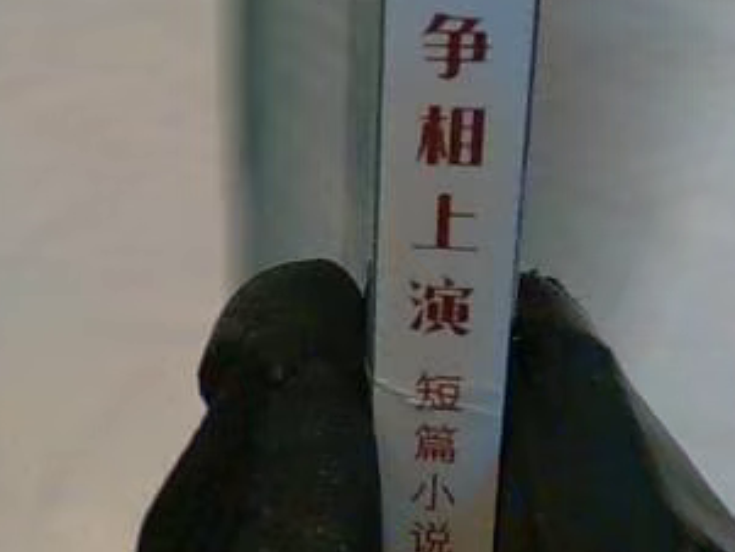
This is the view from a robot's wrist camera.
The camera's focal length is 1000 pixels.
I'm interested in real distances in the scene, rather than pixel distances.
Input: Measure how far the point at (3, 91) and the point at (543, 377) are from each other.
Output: My estimate is 20.1 inches.
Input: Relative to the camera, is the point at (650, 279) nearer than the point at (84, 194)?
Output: Yes.
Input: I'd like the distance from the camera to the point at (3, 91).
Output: The camera is 20.7 inches from the point at (3, 91).
